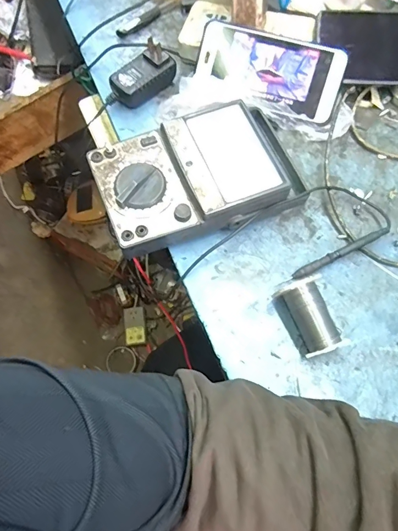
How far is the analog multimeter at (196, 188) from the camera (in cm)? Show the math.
Edge pixels: (106, 211), (280, 145)
Actual size across the line of sight ≈ 18.2 cm
Size in pixels = √((280 - 106)² + (211 - 145)²) = 186 px
Focal length ≈ 390 px
Distance = focal length · actual size / size in pixels = 390 · 18.2 / 186 = 38.2 cm
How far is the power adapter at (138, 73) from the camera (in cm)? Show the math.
Edge pixels: (118, 101), (167, 53)
Actual size across the line of sight ≈ 7.7 cm
Size in pixels = √((167 - 118)² + (101 - 53)²) = 69 px
Distance = focal length · actual size / size in pixels = 390 · 7.7 / 69 = 43.5 cm
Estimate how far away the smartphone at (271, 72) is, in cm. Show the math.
Edge pixels: (198, 53), (340, 87)
Actual size across the line of sight ≈ 15.5 cm
Size in pixels = √((340 - 198)² + (87 - 53)²) = 146 px
Distance = focal length · actual size / size in pixels = 390 · 15.5 / 146 = 41.4 cm
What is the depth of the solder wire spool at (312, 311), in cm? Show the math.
Edge pixels: (291, 279), (318, 355)
Actual size across the line of sight ≈ 6.9 cm
Size in pixels = √((318 - 291)² + (355 - 279)²) = 81 px
Distance = focal length · actual size / size in pixels = 390 · 6.9 / 81 = 33.2 cm
